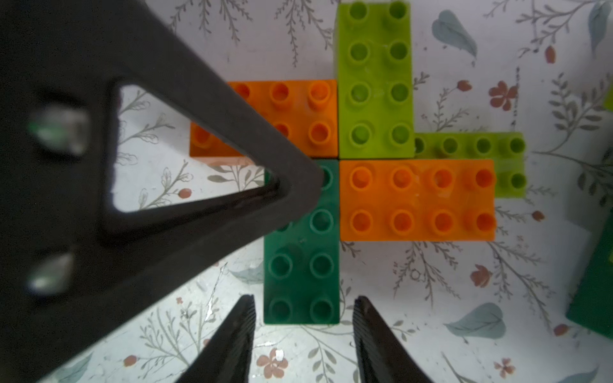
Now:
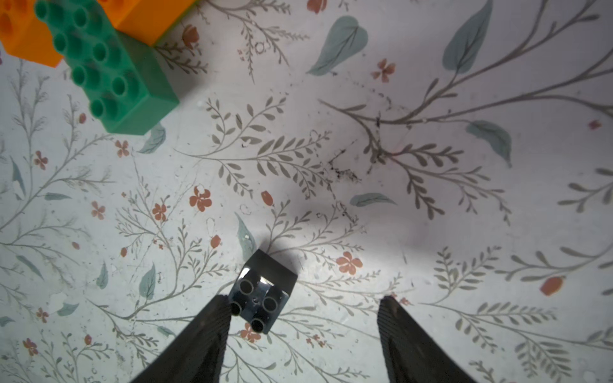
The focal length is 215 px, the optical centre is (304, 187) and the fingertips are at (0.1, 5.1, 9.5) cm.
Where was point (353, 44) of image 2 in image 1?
[492, 330]
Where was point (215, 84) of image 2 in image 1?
[356, 272]
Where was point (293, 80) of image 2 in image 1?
[429, 322]
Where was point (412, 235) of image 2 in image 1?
out of view
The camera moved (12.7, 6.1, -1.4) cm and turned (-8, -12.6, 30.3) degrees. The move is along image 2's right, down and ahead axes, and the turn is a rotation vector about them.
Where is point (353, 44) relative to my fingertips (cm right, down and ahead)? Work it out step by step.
In image 1: (492, 330)
Lens distortion: small
Without the rotation = (492, 330) rotated by (8, 12.6, -30.3) degrees = (638, 176)
Parallax in x = 638 - 353 = 285 px
Pixels from centre = 638 - 304 = 334 px
Depth = (focal length * move right - pixels from centre * move ahead) / parallax = (215 * 12.7 - 334 * (-1.4)) / 285 = (2730.5 - (-467.6)) / 285 = 3198.1 / 285 = 11.2 cm
Right of the camera ~ 2.6 cm
Down from the camera ~ -7.0 cm
Offset = (right, down, depth) - fingertips = (2.6, -7.0, 11.2) - (0.1, 5.1, 9.5) = (2.5, -12.1, 1.7) cm
Is that point where the fingertips would close? no
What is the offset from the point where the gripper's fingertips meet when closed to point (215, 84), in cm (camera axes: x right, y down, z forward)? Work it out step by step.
In image 1: (356, 272)
Lens distortion: small
Without the rotation = (356, 272) rotated by (8, 12.6, -30.3) degrees = (436, 195)
Parallax in x = 436 - 215 = 221 px
Pixels from centre = 436 - 304 = 132 px
Depth = (focal length * move right - pixels from centre * move ahead) / parallax = (215 * 12.7 - 132 * (-1.4)) / 221 = (2730.5 - (-184.8)) / 221 = 2915.3 / 221 = 13.2 cm
Right of the camera ~ -5.5 cm
Down from the camera ~ -5.9 cm
Offset = (right, down, depth) - fingertips = (-5.5, -5.9, 13.2) - (0.1, 5.1, 9.5) = (-5.6, -11.0, 3.7) cm
Is that point where the fingertips would close? no
